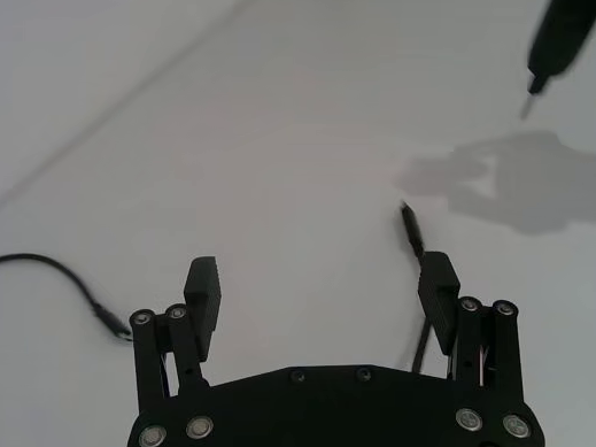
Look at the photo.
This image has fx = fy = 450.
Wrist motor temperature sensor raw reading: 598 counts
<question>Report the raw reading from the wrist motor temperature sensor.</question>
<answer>598 counts</answer>
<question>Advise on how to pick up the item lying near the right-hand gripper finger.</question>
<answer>Grip it gently by the thicker connector body rather than pulling on the thin cord or pressing on the tip.</answer>
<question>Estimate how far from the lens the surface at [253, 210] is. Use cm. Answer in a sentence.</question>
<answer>Measured from the camera, the surface at [253, 210] is 35.8 cm away.</answer>
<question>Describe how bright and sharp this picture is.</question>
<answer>The picture is rather dim and slightly soft, with muted grey tones.</answer>
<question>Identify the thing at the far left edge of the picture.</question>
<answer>It is a thin black cable with a connector on its end.</answer>
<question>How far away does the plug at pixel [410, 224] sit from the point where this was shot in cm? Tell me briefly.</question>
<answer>The depth at the plug at pixel [410, 224] is 30.3 cm.</answer>
